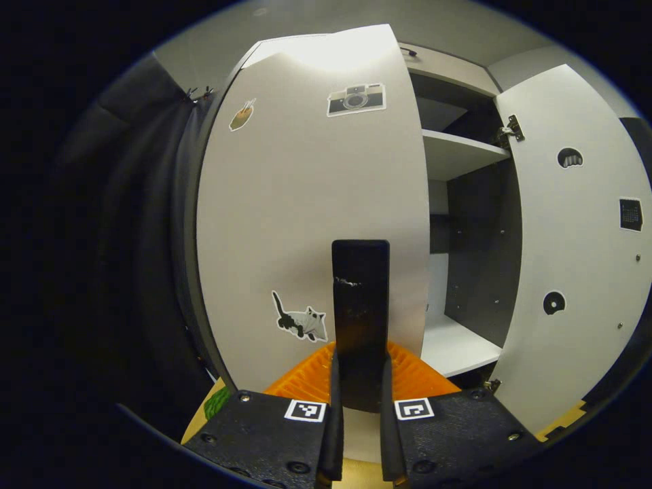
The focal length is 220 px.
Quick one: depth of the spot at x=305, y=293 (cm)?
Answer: It's about 16.5 cm away.
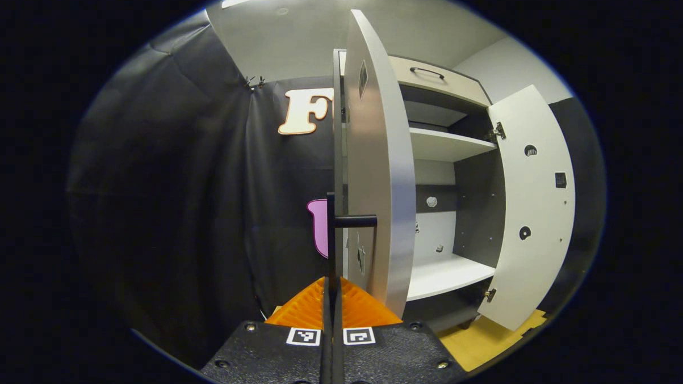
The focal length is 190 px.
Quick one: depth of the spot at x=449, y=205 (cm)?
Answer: It's about 64.6 cm away.
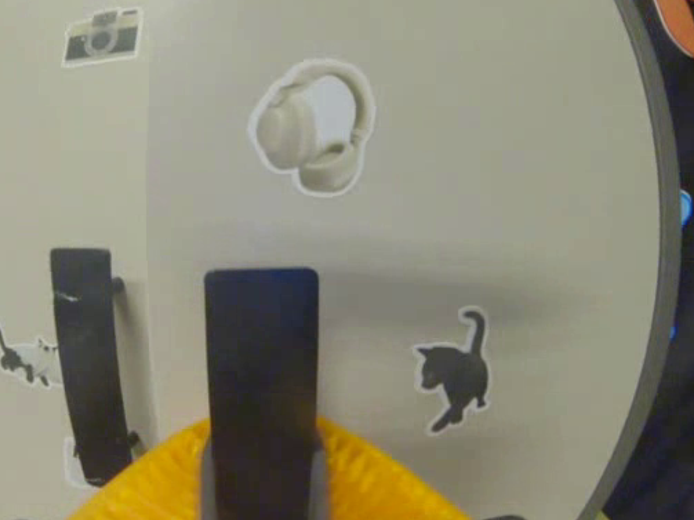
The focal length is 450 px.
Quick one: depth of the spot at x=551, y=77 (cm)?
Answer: It's about 16.0 cm away.
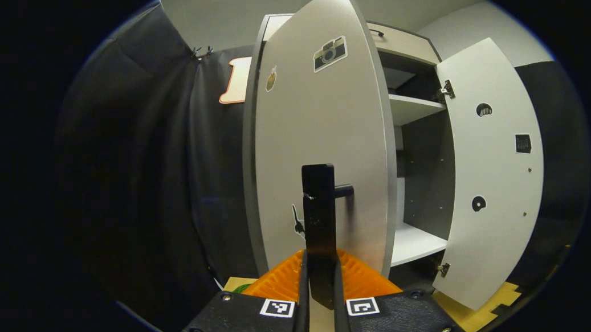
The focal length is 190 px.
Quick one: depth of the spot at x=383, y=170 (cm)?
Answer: It's about 10.5 cm away.
